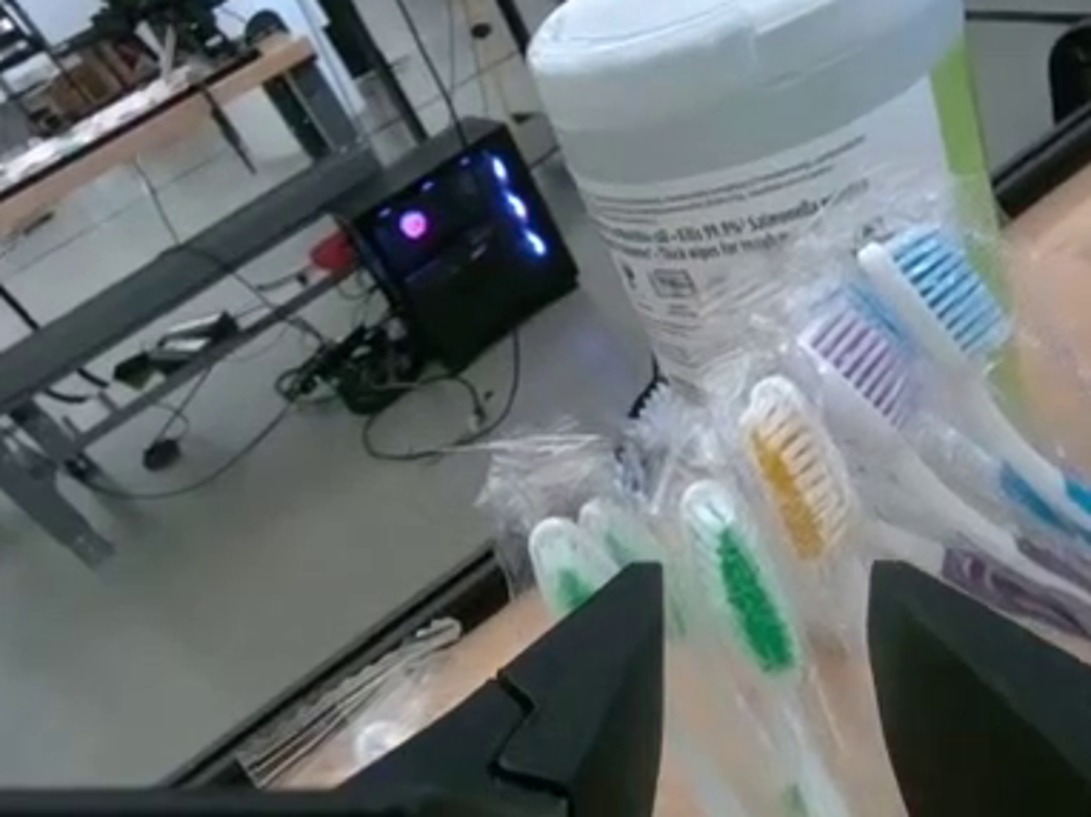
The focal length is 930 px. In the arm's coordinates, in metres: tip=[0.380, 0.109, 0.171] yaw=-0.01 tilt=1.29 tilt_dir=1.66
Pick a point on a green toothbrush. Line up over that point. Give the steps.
Green toothbrush: at (746, 604)
Going straight down, the gripper lands: below the picture
Error right in the picture ≈ -0.007 m
Error up in the picture ≈ 0.020 m
Picture right, in the arm's axes = (cos(yaw), sin(yaw)) = (cos(-0.01), sin(-0.01)) = (1.000, -0.010)
Picture up, in the arm's axes = (-sin(yaw), cos(yaw)) = (0.010, 1.000)
Move = error right × picture right + error up × picture up = -0.007 × (1.000, -0.010) + 0.020 × (0.010, 1.000) = (-0.007, 0.020) m
New position = tip + move = (0.380, 0.109) + (-0.007, 0.020) = (0.373, 0.129) m
Length of the move = √((-0.007)² + 0.020²) = 0.021 m
Lined up before moving (within 0.02 m)? 0.021 ≥ 0.02, so no
